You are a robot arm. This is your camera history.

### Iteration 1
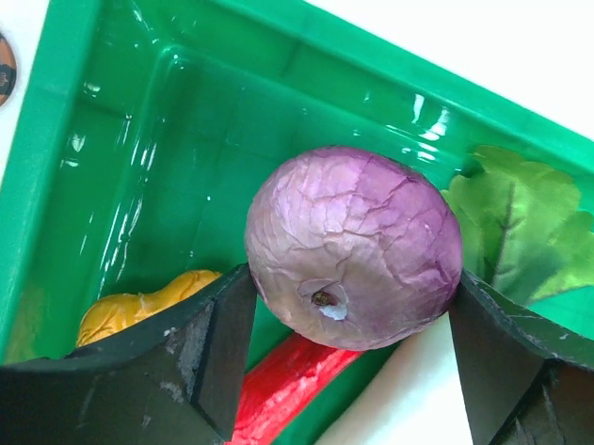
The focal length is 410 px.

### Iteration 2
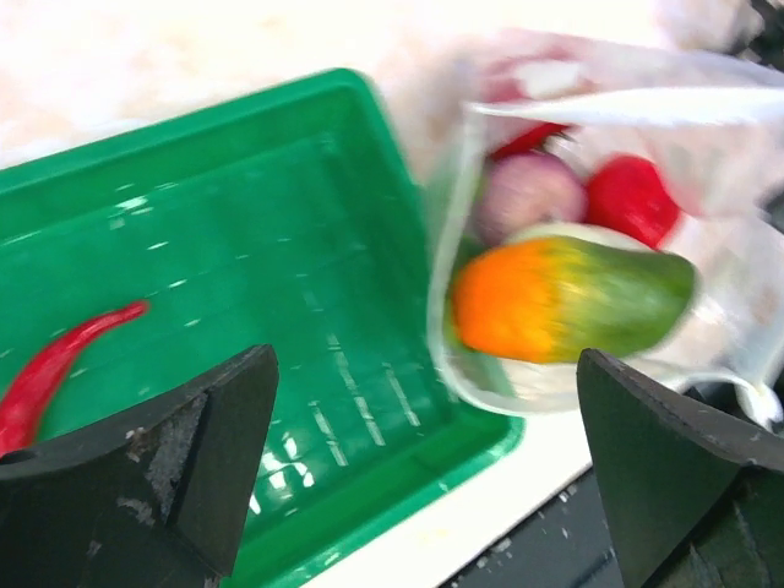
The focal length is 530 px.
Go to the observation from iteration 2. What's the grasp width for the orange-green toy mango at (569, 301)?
5.9 cm
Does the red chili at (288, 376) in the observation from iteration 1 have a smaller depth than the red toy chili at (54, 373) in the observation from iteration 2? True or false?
true
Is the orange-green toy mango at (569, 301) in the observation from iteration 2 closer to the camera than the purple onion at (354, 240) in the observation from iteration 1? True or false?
false
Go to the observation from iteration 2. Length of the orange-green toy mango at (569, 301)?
10.9 cm
